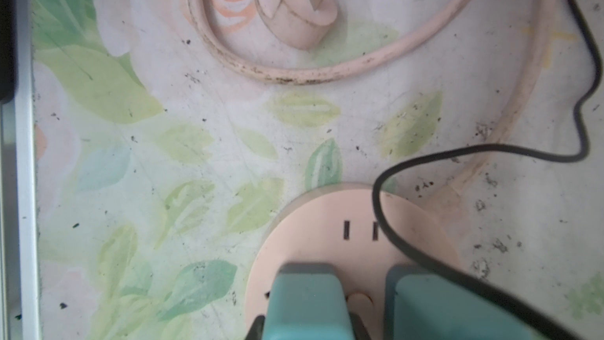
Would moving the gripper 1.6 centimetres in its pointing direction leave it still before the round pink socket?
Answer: yes
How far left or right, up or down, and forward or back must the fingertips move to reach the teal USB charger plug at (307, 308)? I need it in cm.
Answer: right 0.1, up 1.7 and back 0.6
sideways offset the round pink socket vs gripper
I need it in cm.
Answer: right 1.8
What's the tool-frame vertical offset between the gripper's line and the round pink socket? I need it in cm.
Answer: up 2.4
